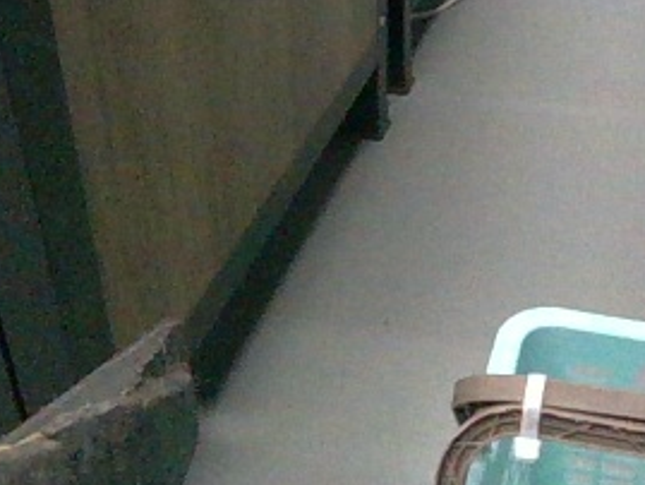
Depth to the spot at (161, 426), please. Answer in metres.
0.095
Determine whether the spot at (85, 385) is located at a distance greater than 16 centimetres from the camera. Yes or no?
no
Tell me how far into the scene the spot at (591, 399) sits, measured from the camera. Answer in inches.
17.1
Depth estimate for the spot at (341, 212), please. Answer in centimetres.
105.7
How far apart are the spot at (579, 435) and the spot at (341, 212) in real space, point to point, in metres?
0.644
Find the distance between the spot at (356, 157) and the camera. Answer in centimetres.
115.8
